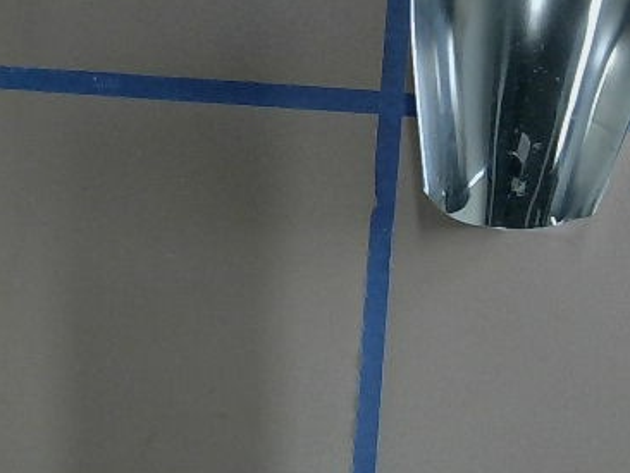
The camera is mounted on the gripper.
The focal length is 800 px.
**Question:** Of pixel 513,33 and pixel 71,117, which one is farther from the camera?
**Answer:** pixel 71,117

**Question:** what depth is pixel 594,229 at
[m] Just the number.
**Answer:** 0.332

**Question:** Check whether the distance from the camera to pixel 193,159 exceeds 0.7 metres.
**Answer:** no

**Question:** How far off is pixel 176,31 from whoever took this picture, in m? Just the number.
**Answer:** 0.337

**Question:** please estimate depth for pixel 202,164
[m] Just the number.
**Answer:** 0.341

**Question:** Give me the direct distance from pixel 176,31 to pixel 303,418. [m] Just the number.
**Answer:** 0.174

**Question:** What distance is pixel 303,418 from the camera at, in m? Just the number.
**Answer:** 0.348

**Question:** In the actual world, pixel 513,33 is how far from pixel 594,229, in m? Just the number.
**Answer:** 0.093

